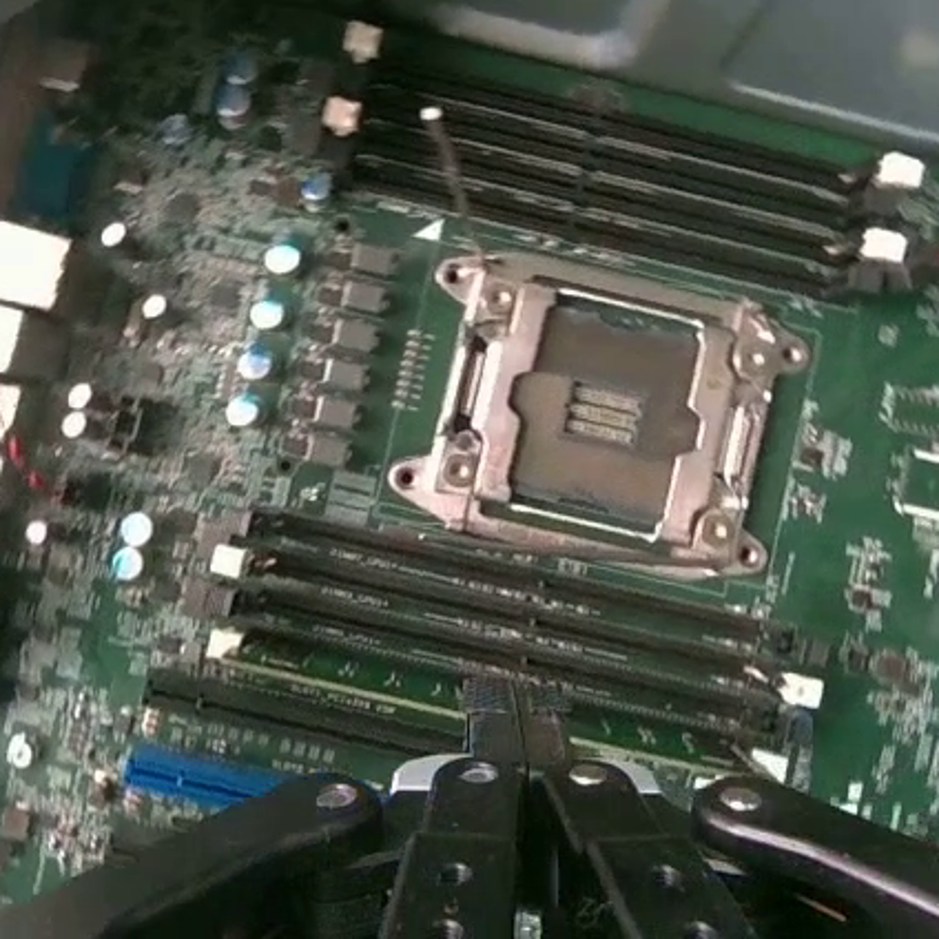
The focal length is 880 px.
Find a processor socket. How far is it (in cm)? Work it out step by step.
Pixel: (603, 417)
Opposite edges: (447, 383), (756, 451)
Span in pixels = √((756 − 447)² + (451 − 383)²) = 316 px
Actual span ≈ 8.4 cm
Distance from the camera = focal length × actual span / span in pixels = 880 × 8.4 / 316 = 23.4 cm
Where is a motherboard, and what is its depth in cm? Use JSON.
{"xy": [486, 362], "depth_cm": 23.0}
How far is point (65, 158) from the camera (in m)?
0.231
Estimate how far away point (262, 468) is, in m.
0.232
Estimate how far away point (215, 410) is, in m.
0.233
